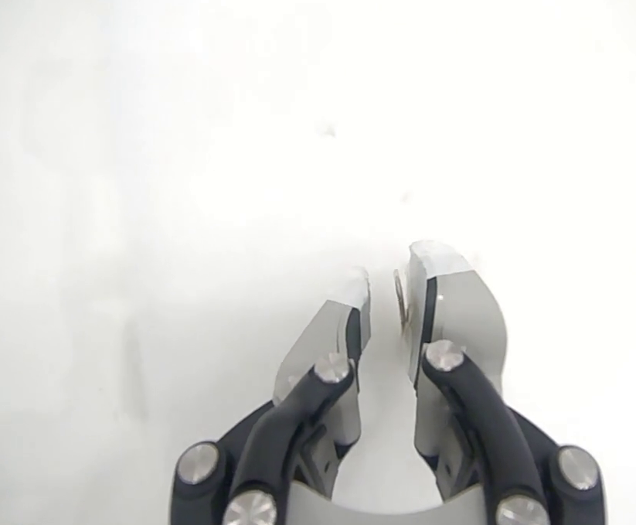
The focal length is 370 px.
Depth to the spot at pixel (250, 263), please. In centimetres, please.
Approximately 14 cm.
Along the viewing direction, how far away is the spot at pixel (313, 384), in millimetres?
Maybe 83 mm.
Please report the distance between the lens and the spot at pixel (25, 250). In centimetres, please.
I'd say 14 cm.
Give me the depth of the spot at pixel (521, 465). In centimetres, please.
Around 6 cm.
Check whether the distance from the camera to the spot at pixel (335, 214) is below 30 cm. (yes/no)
yes
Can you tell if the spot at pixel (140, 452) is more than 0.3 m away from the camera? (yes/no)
no
